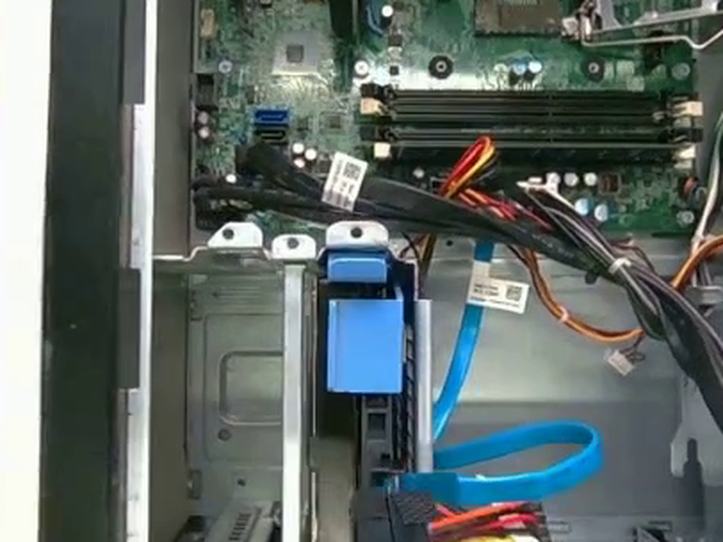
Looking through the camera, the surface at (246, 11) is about 34.3 centimetres away.
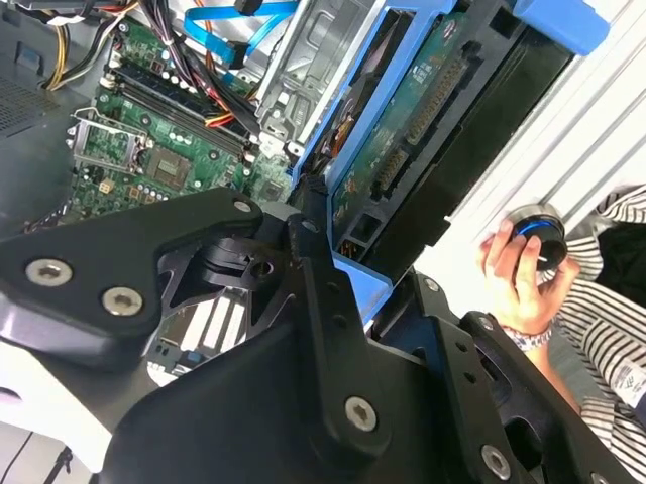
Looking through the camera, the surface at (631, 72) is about 38.8 centimetres away.
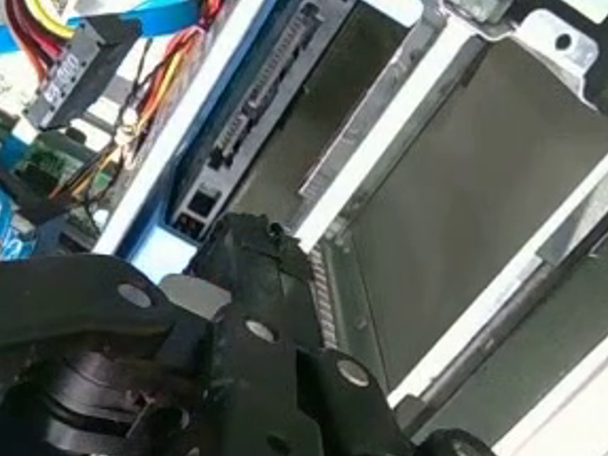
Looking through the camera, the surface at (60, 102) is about 15.3 centimetres away.
